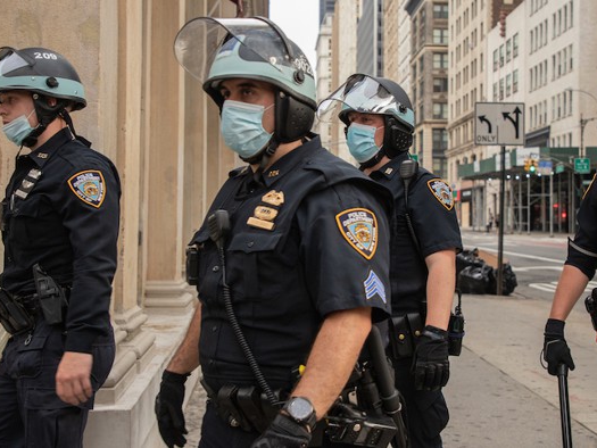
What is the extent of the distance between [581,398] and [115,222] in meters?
4.92

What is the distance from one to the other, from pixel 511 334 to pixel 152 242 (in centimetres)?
485

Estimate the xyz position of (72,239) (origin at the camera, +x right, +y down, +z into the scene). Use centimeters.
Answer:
(-86, 6, 324)

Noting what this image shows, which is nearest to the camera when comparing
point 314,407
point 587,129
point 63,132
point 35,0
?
point 314,407

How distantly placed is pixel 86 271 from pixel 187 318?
15.8ft

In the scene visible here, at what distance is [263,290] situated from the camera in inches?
96.1

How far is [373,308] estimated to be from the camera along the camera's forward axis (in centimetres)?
245

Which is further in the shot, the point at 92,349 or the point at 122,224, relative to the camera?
the point at 122,224

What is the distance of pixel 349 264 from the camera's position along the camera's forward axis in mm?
2339

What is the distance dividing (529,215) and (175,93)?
59740mm

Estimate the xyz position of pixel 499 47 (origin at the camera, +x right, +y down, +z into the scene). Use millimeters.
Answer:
(19065, -16764, 78282)

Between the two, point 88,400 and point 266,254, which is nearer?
point 266,254

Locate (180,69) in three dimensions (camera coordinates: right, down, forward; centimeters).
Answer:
(-115, -150, 824)

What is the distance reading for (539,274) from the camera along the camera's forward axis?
74.0 feet

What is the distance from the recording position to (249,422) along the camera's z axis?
249 centimetres

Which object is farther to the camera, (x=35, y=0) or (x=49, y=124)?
(x=35, y=0)

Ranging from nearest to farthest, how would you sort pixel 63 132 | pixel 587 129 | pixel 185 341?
1. pixel 185 341
2. pixel 63 132
3. pixel 587 129

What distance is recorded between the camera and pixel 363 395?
8.75ft

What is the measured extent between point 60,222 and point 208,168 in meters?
9.95

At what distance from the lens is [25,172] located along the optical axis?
3.46 meters

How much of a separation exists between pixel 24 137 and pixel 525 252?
31.3 m

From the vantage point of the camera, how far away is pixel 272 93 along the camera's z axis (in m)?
2.66

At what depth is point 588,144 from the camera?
58121 mm
